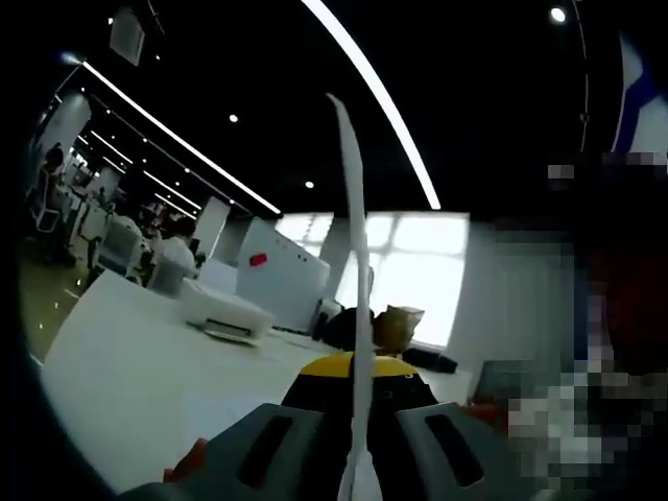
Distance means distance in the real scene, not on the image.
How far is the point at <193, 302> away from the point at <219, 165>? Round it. about 3.8 metres
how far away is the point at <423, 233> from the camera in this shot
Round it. about 3.1 metres
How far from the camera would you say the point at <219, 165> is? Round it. about 3.4 metres
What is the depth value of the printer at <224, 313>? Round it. about 0.8 metres
